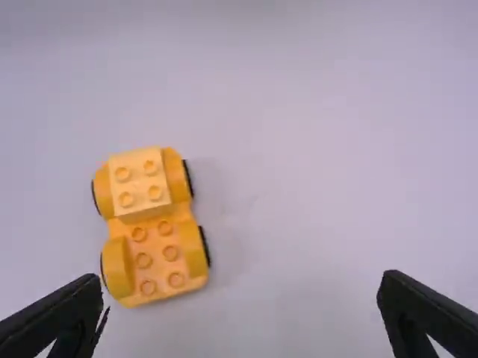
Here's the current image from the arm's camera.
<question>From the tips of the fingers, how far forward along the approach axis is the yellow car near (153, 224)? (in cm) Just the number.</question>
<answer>7.8</answer>
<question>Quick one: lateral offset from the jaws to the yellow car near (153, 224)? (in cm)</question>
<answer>5.4 left</answer>
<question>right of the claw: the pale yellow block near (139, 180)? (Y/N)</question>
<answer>N</answer>
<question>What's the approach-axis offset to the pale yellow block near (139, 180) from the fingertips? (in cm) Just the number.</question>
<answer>8.5</answer>
